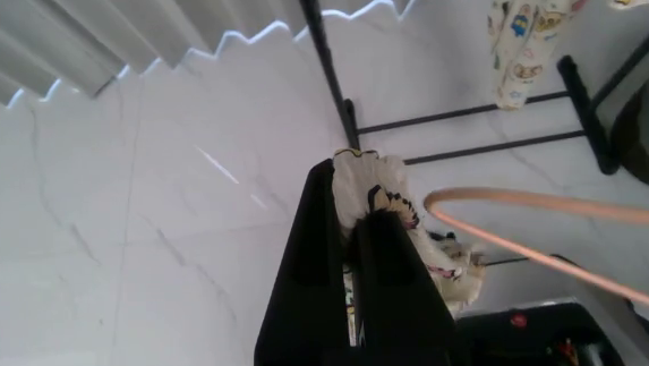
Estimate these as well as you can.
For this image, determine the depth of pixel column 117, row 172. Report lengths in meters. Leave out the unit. 1.422
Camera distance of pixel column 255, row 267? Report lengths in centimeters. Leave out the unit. 119.3
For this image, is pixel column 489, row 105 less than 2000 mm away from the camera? Yes
